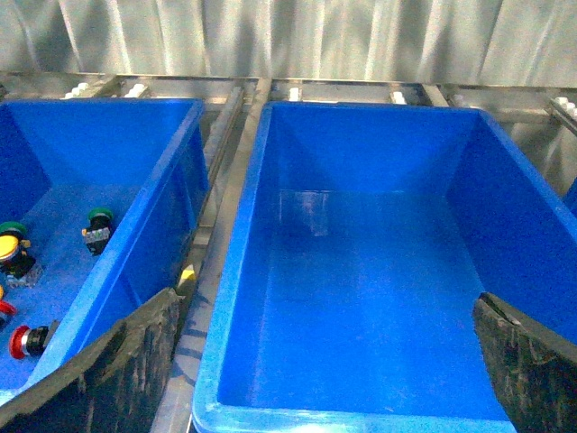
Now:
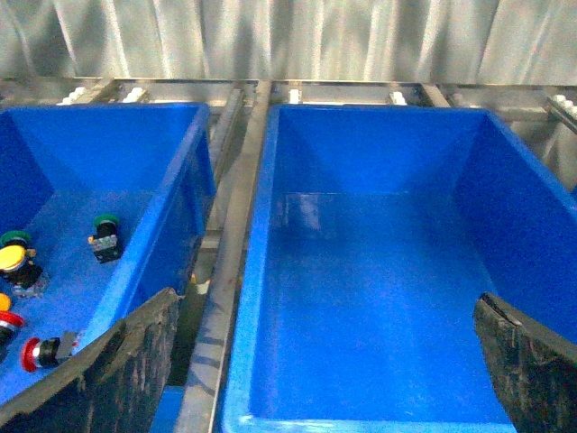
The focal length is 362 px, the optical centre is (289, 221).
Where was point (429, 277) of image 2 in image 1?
[419, 276]
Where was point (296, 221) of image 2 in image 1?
[288, 218]
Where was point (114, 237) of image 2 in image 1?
[106, 230]
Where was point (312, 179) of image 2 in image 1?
[306, 177]
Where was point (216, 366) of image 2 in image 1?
[199, 358]
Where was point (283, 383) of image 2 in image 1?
[265, 377]
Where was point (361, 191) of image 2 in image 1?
[356, 190]
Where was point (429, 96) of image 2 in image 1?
[429, 96]
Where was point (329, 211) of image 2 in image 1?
[322, 209]
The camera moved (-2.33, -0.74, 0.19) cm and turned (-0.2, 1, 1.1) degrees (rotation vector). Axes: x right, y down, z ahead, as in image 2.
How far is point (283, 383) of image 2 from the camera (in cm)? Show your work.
Same point in image 1: (265, 377)
Lens distortion: small
With the camera's turn undone = (265, 377) rotated by (0.2, -1, -1.1) degrees = (262, 376)
Parallax in x = 262 - 283 = -21 px
Pixels from centre = 262 - 289 = -27 px
Depth = (focal length * move right - pixels from centre * move ahead) / parallax = (362 * (-2.33) - (-27) * 0.19) / (-21) = (-843.46 - (-5.13)) / (-21) = -838.33 / (-21) = 39.9 cm
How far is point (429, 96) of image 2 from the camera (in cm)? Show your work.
Same point in image 1: (429, 96)
Lens distortion: small
With the camera's turn undone = (429, 96) rotated by (0.2, -1, -1.1) degrees = (420, 93)
Parallax in x = 420 - 429 = -9 px, too small to triangulate
Depth by eye ~ 93.3 cm
